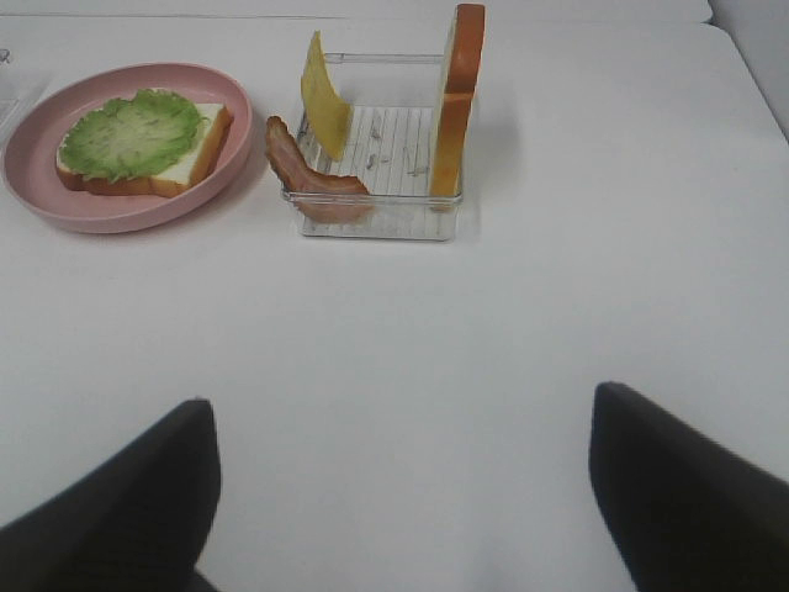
Q: lateral offset of the bacon strip from the end effector's fingertips. A rough figure will do.
=> Left: 7 cm.
How much more must the gripper move forward for its fingers to be level with the bacon strip? A rough figure will do.
=> Roughly 34 cm.
